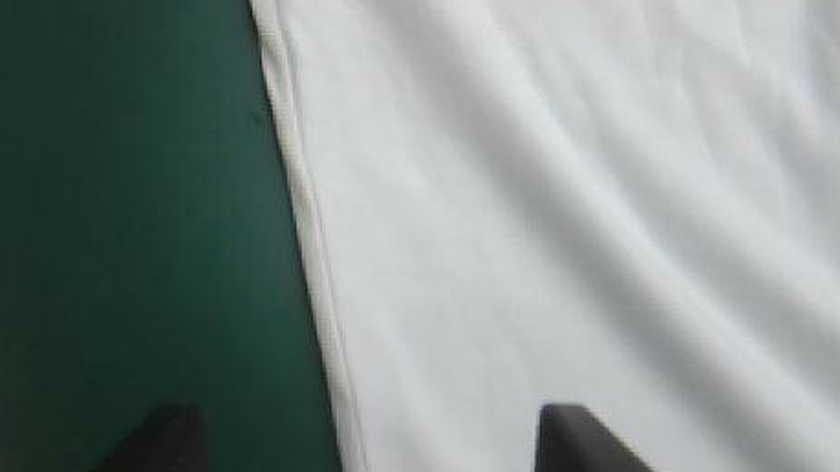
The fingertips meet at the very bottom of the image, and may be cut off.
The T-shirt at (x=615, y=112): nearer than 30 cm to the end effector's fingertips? Yes.
